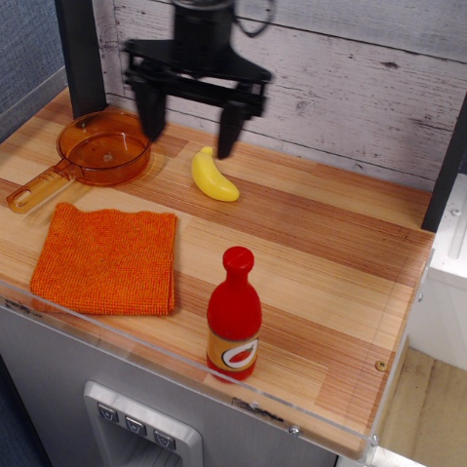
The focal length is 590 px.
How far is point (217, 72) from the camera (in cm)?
38.1
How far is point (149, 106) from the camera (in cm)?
41.0
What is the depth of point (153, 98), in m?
0.407
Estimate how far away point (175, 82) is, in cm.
40.3
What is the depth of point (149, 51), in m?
0.394
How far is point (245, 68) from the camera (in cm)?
38.7
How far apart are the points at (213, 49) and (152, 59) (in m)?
0.045
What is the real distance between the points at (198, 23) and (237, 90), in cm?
5.1
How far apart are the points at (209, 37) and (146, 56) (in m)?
0.049
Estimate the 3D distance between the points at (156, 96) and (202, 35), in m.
0.063
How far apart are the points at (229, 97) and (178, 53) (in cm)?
4.5
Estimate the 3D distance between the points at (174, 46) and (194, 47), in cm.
1.4
